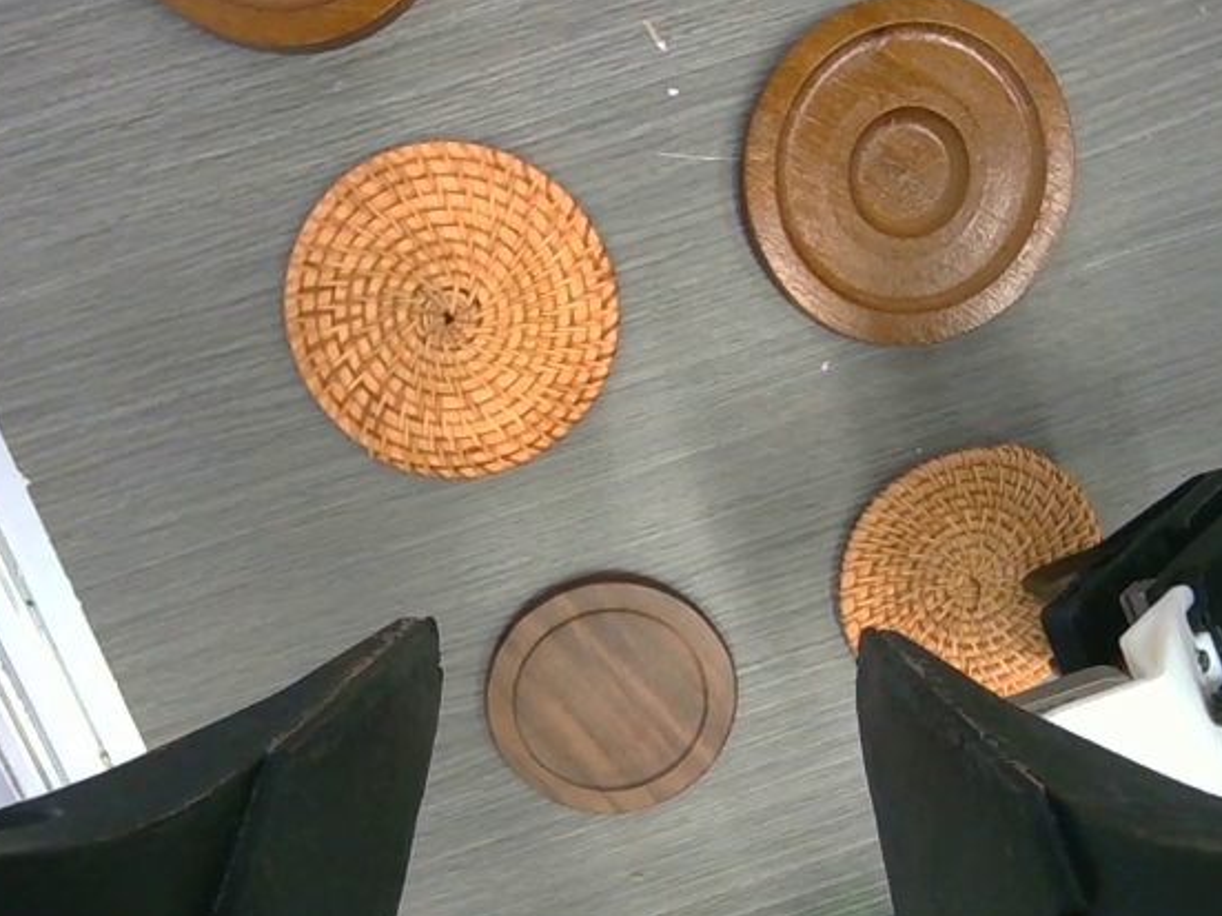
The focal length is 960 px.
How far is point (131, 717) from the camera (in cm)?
33.8
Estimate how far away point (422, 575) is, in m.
0.335
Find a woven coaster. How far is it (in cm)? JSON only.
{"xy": [983, 513], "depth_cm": 34.2}
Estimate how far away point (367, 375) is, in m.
0.315
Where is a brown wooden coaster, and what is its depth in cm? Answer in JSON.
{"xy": [611, 686], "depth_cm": 34.4}
